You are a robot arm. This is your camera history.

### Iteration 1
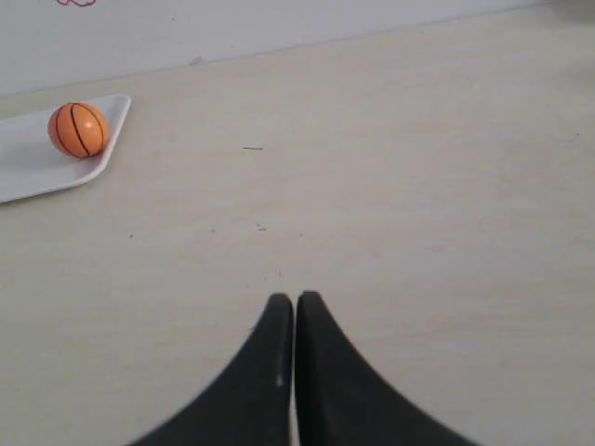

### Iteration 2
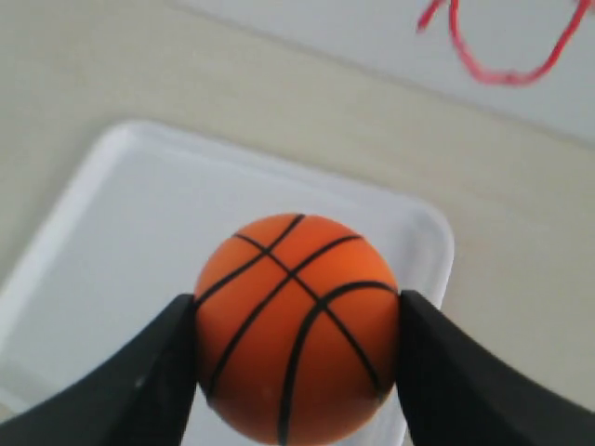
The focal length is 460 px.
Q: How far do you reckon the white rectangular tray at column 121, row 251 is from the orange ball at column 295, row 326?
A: About 9.0 in.
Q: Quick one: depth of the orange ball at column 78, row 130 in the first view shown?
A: Roughly 18.6 in.
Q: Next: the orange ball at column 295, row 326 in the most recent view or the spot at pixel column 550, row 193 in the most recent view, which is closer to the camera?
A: the orange ball at column 295, row 326 in the most recent view
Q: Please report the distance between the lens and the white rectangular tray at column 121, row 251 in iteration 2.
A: 11.6 in from the camera.
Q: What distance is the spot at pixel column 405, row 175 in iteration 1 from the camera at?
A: About 15.1 in.
